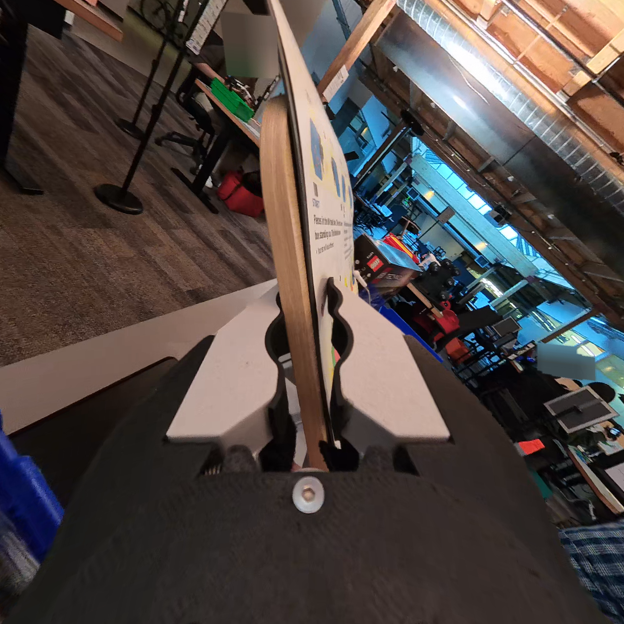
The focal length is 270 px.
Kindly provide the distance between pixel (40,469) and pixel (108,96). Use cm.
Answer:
They're about 364.2 centimeters apart.
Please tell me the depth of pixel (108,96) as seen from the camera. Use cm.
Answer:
Approximately 253.7 centimeters.
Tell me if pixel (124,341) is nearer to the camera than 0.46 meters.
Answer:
Yes.
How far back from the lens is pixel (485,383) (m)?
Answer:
Around 4.449 meters.
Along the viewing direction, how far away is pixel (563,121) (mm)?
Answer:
Roughly 2868 millimeters.
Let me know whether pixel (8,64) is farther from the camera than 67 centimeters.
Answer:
Yes.
